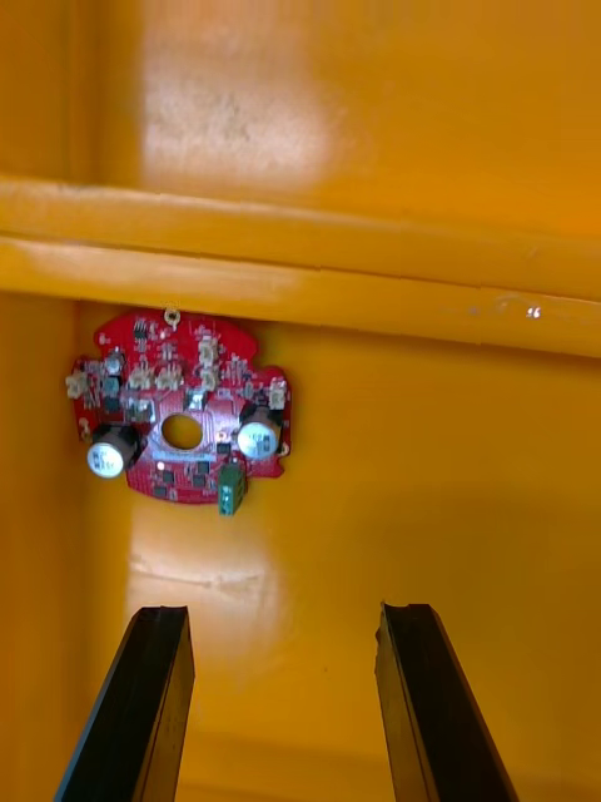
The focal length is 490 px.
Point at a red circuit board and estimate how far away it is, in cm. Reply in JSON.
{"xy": [159, 366], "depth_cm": 19.7}
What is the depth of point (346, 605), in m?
0.231
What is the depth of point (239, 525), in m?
0.225
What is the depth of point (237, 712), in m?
0.253
